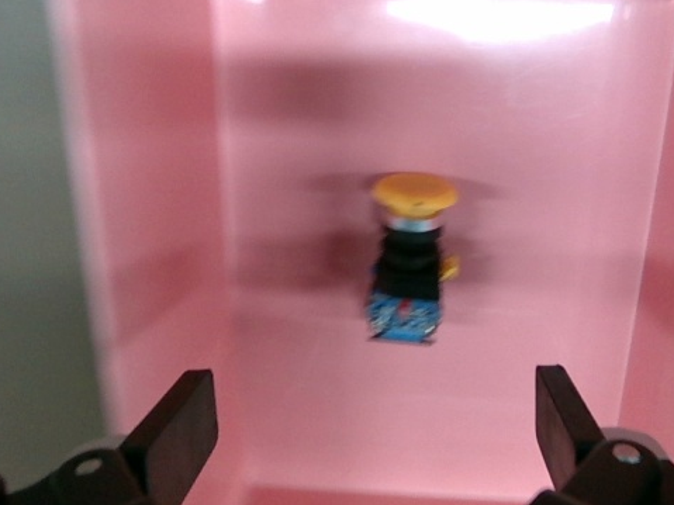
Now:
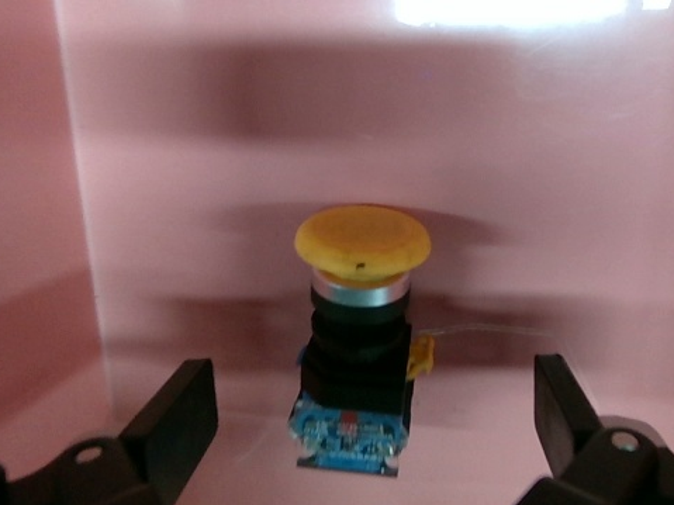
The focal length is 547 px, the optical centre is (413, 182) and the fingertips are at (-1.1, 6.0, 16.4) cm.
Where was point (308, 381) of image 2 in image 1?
[380, 281]
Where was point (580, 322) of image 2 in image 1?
[549, 252]
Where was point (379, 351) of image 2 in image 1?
[426, 261]
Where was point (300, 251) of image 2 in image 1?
[377, 197]
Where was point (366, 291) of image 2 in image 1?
[419, 222]
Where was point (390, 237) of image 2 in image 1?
[435, 187]
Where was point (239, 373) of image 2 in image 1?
[326, 285]
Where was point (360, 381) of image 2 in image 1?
[413, 280]
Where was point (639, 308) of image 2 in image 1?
[587, 243]
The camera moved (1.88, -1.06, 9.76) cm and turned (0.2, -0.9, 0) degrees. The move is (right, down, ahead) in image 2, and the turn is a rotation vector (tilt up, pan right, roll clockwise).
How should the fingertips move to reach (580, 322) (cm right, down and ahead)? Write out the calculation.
In image 1: (549, 252)
Lens distortion: small
Without the rotation = (549, 252) rotated by (-0.2, 0.9, 0) degrees = (558, 254)
Shift in y = 254 - 322 = -68 px
Pixels from centre = 254 - 182 = 72 px
Depth = (focal length × move down - pixels from centre × move ahead) / shift = (547 × (-1.06) - 72 × 9.76) / (-68) = (-579.82 - 702.72) / (-68) = -1282.54 / (-68) = 18.9 cm
Right of the camera = (x - centre x) × depth / focal length = (580 - 413) × 18.9 / 547 = 5.8 cm
Down from the camera = (y - centre y) × depth / focal length = (322 - 182) × 18.9 / 547 = 4.8 cm
From the fingertips = (right, down, depth) - fingertips = (5.8, 4.8, 18.9) - (-1.1, 6.0, 16.4) = (6.9, -1.2, 2.5) cm
Between the fingers? no
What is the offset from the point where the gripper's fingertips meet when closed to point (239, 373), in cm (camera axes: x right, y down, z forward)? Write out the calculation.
In image 1: (326, 285)
Lens distortion: small
Without the rotation = (326, 285) rotated by (-0.2, 0.9, 0) degrees = (335, 287)
Shift in x = 335 - 239 = 96 px
Pixels from centre = 335 - 413 = -78 px
Depth = (focal length × move right - pixels from centre × move ahead) / shift = (547 × 1.88 - (-78) × 9.76) / 96 = (1028.36 - (-761.28)) / 96 = 1789.64 / 96 = 18.6 cm
Right of the camera = (x - centre x) × depth / focal length = (239 - 413) × 18.6 / 547 = -5.9 cm
Down from the camera = (y - centre y) × depth / focal length = (373 - 182) × 18.6 / 547 = 6.5 cm
From the fingertips = (right, down, depth) - fingertips = (-5.9, 6.5, 18.6) - (-1.1, 6.0, 16.4) = (-4.8, 0.5, 2.2) cm
Between the fingers? no
